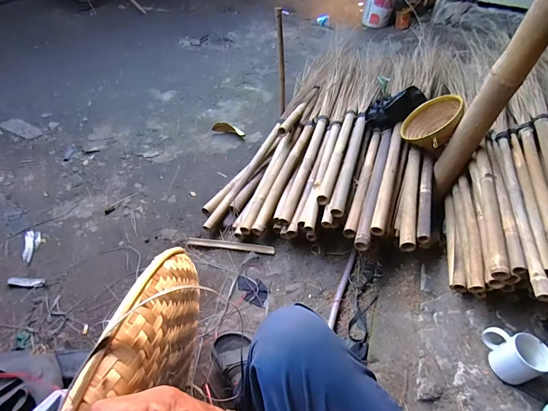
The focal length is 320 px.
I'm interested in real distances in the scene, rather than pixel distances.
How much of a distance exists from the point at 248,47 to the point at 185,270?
2148 millimetres

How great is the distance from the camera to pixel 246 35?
2.381m

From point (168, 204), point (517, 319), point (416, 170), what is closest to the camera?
point (517, 319)

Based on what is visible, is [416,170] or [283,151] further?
[283,151]

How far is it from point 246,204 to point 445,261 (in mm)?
654

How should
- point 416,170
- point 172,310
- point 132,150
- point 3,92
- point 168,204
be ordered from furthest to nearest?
point 3,92, point 132,150, point 168,204, point 416,170, point 172,310

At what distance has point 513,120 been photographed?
1044mm

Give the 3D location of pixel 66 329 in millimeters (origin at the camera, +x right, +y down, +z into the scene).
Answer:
(-561, 335, 860)

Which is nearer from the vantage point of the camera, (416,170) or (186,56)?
(416,170)

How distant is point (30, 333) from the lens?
2.781ft

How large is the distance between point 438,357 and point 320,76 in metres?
1.308

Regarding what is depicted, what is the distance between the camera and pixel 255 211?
1.055 meters

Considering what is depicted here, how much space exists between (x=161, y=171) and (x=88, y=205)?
303mm

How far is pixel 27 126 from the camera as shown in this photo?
1.506 meters

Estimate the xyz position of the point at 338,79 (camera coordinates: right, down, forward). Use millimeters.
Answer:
(299, -586, 1476)

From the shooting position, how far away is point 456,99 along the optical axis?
1040 mm

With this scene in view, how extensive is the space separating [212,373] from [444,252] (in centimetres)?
75.2

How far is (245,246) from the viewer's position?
41.62 inches

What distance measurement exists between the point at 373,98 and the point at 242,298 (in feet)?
3.128

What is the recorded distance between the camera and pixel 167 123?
1597 mm

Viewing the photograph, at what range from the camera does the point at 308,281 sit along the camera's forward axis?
98.1 centimetres

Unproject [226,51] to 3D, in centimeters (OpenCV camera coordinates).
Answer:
(-33.1, -107.6, 221.9)

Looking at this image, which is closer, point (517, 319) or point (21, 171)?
point (517, 319)
